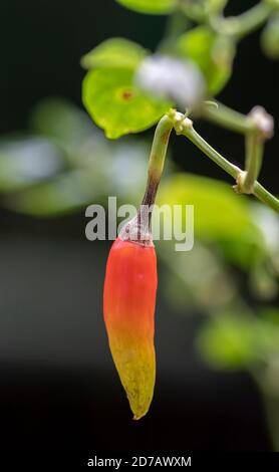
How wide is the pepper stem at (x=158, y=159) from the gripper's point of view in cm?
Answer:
Roughly 0.3 cm
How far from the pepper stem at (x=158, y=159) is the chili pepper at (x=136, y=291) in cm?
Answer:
Roughly 2.5 cm
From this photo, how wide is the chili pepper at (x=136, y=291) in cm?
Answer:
Roughly 0.9 cm
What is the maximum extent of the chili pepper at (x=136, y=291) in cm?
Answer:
Roughly 5.7 cm
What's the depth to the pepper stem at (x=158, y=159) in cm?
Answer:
Roughly 23.2 cm
